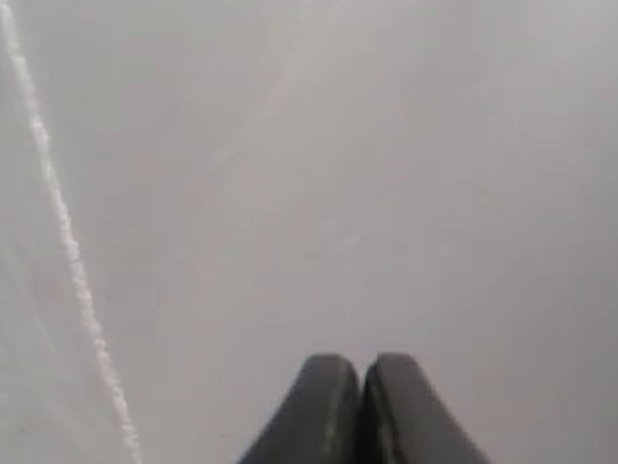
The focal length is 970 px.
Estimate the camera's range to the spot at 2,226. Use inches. 21.8 in.
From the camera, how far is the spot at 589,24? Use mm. 584 mm.
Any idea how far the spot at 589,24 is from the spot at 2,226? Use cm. 36.4 cm.
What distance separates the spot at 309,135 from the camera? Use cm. 57.6 cm.
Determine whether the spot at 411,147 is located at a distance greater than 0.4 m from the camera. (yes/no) Yes.
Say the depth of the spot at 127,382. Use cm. 57.9 cm.
